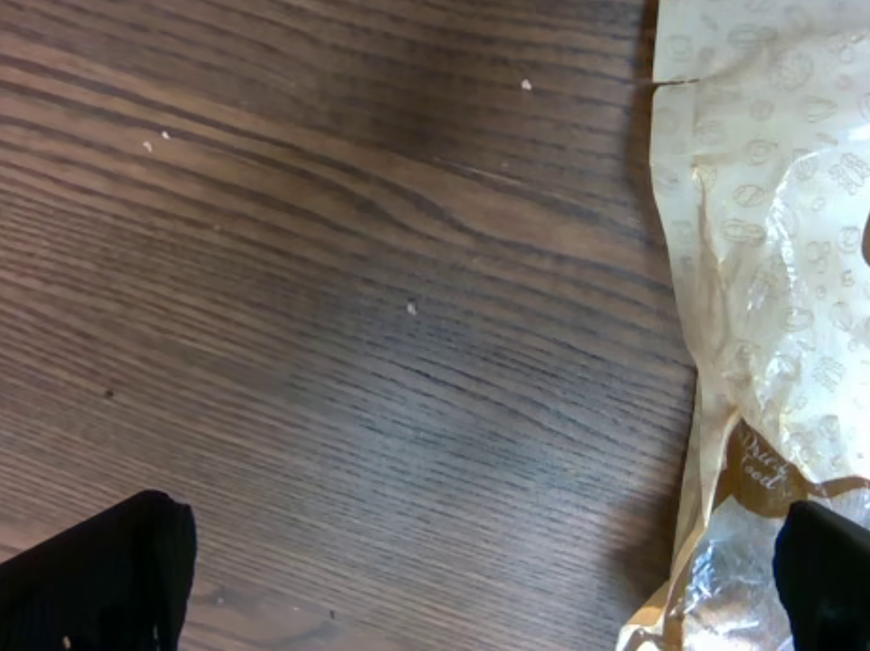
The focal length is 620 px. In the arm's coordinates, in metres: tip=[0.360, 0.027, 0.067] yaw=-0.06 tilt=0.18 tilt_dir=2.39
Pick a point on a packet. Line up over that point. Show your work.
Packet: at (867, 102)
Where the gripper would land: (511, 345)
Offset right in the picture ≈ 0.066 m
Offset up in the picture ≈ 0.064 m
Picture right, in the arm's axes = (cos(yaw), sin(yaw)) = (cos(-0.06), sin(-0.06)) = (0.998, -0.060)
Picture up, in the arm's axes = (-sin(yaw), cos(yaw)) = (0.060, 0.998)
Move = offset right × picture right + offset up × picture up = 0.066 × (0.998, -0.060) + 0.064 × (0.060, 0.998) = (0.070, 0.060) m
Goal = tip + move = (0.360, 0.027) + (0.070, 0.060) = (0.430, 0.087) m
Distance to move = √(0.070² + 0.060²) = 0.092 m
Lined up before moving (within 0.02 m)? 0.092 ≥ 0.02, so no
